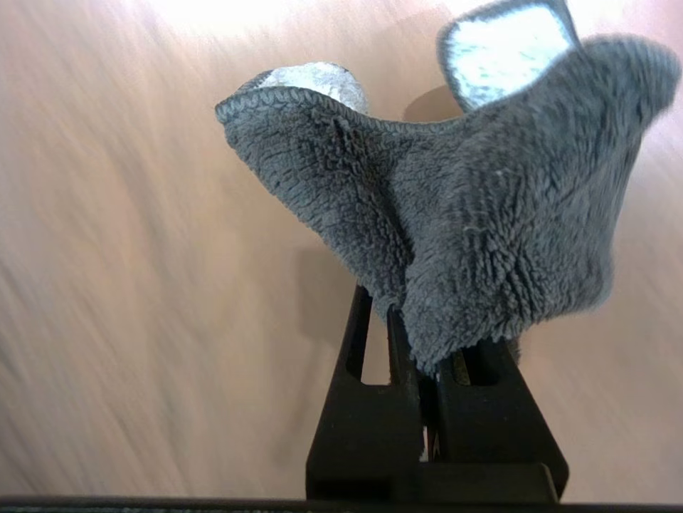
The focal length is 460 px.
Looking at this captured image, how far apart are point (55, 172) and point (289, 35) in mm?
201

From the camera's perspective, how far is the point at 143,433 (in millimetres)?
420

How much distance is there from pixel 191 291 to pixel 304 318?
0.090 metres

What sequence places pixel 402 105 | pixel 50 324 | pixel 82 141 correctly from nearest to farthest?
pixel 402 105 → pixel 82 141 → pixel 50 324

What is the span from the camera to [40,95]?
327 mm

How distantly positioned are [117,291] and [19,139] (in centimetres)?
12.7

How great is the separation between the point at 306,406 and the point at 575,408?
0.683ft

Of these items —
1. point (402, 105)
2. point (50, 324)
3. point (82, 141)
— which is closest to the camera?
point (402, 105)

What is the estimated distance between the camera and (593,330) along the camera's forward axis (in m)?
0.307

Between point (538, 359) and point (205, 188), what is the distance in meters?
0.267

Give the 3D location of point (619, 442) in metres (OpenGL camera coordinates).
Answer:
(0.212, -0.142, -0.333)

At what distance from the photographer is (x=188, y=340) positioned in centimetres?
37.5

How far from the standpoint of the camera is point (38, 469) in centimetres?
45.7

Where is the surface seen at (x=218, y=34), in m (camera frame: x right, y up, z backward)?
(-0.076, 0.138, -0.291)

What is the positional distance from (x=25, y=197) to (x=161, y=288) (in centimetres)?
11.8

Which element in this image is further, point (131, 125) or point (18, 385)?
point (18, 385)

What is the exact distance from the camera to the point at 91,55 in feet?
1.021

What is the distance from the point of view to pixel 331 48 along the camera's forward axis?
280 millimetres

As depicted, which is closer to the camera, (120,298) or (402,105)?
(402,105)

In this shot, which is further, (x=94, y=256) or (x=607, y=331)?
(x=94, y=256)

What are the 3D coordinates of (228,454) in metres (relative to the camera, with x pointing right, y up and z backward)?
(-0.099, -0.173, -0.409)

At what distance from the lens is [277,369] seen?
0.368 metres

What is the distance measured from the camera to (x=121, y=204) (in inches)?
13.54
